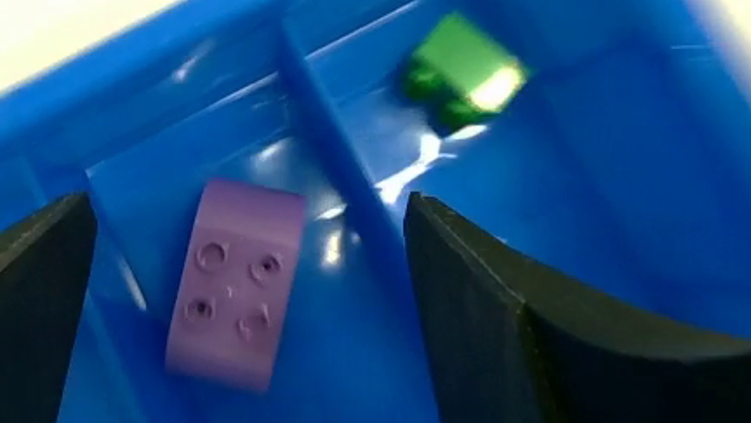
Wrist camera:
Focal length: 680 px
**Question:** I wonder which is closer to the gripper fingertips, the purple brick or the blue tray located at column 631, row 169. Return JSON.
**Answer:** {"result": "purple brick"}

